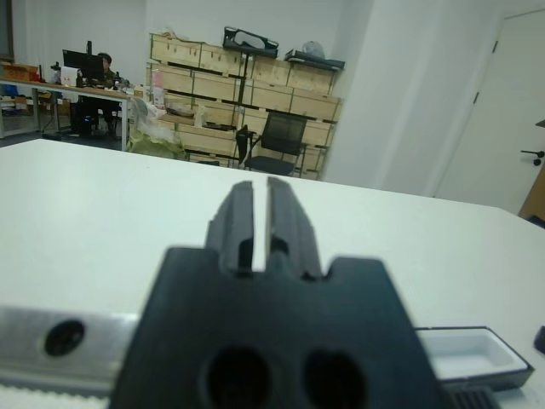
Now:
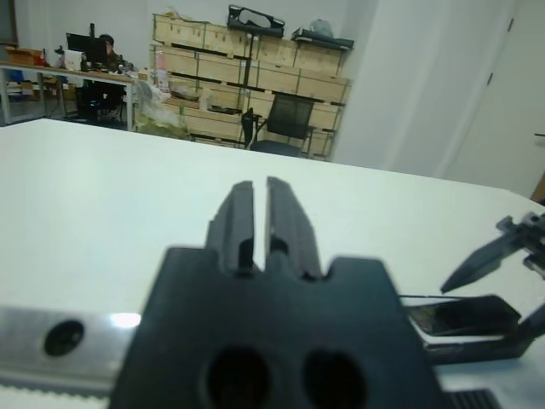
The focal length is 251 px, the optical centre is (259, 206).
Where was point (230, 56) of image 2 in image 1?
[225, 75]
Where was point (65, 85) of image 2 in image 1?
[59, 100]
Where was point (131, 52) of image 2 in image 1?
[127, 69]
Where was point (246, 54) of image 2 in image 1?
[241, 74]
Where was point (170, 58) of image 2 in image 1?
[166, 76]
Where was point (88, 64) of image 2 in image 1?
[84, 80]
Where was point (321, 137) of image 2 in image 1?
[314, 153]
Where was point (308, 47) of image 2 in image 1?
[301, 67]
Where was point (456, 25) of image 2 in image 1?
[442, 47]
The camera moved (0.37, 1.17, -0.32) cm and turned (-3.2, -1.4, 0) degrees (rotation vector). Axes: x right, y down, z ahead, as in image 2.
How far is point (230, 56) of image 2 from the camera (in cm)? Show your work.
Same point in image 1: (225, 75)
Lens distortion: small
With the camera's turn undone = (225, 75) rotated by (3.2, 1.4, 0) degrees = (230, 57)
Disparity in y = 57 - 56 = 1 px, too small to triangulate
Estimated depth: about 288.2 cm
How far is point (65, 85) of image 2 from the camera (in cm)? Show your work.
Same point in image 1: (59, 100)
Lens distortion: small
With the camera's turn undone = (59, 100) rotated by (3.2, 1.4, 0) degrees = (64, 85)
Disparity in x = 64 - 65 = -1 px, too small to triangulate
Estimated depth: about 324.5 cm
